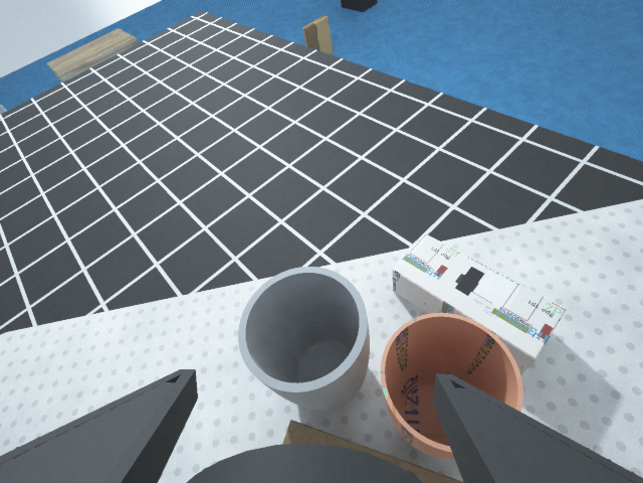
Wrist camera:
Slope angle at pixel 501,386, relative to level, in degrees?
88 deg

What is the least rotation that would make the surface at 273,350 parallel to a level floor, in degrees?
84 deg

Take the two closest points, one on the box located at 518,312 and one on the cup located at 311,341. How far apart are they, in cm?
4.8 cm

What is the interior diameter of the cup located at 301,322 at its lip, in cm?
6.0 cm

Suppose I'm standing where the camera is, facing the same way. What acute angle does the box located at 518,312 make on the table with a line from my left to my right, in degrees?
43 deg

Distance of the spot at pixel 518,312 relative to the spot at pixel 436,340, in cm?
6.7 cm

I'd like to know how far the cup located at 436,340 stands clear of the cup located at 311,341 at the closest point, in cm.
1.0 cm

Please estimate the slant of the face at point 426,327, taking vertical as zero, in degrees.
1 deg

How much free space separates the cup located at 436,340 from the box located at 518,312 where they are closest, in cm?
3.0 cm

